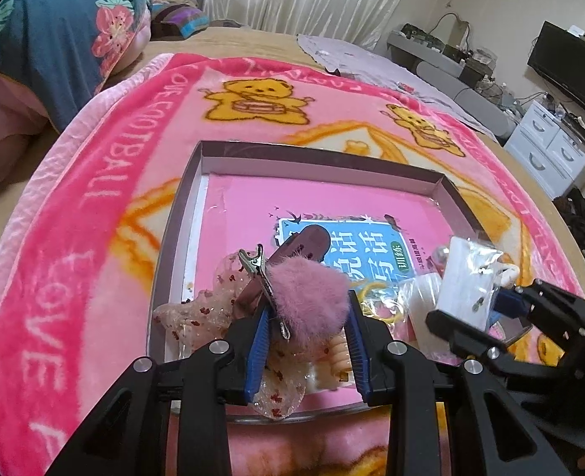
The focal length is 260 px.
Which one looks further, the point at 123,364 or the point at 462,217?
the point at 462,217

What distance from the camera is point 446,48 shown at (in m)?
1.631

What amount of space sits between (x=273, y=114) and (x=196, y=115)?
118mm

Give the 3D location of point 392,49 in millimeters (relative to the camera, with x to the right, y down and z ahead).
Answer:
(1076, -2105, 2155)

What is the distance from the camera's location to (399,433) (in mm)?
44

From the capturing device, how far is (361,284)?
0.186 m

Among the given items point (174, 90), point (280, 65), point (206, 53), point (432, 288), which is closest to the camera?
point (432, 288)

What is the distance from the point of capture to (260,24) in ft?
5.874

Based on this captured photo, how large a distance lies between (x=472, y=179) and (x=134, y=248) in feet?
1.744

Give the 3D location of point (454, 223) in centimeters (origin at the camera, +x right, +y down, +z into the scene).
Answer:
(19.9, -1.8, 27.2)

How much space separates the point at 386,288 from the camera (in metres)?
0.189

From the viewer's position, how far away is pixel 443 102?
2.519ft

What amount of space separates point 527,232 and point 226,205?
519mm

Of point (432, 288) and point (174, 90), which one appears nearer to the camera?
point (432, 288)

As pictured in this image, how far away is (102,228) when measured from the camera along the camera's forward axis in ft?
0.602

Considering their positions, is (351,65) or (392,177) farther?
(351,65)

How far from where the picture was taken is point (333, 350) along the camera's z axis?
13.6 centimetres

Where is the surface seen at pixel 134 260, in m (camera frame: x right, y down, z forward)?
(-0.123, 0.017, 0.174)

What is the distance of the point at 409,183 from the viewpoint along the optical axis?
0.964ft

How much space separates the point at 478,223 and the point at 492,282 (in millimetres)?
134

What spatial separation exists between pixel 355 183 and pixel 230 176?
0.452 feet

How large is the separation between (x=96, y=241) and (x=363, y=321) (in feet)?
0.701

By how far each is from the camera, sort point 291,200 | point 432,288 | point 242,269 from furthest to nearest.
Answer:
point 291,200 → point 432,288 → point 242,269
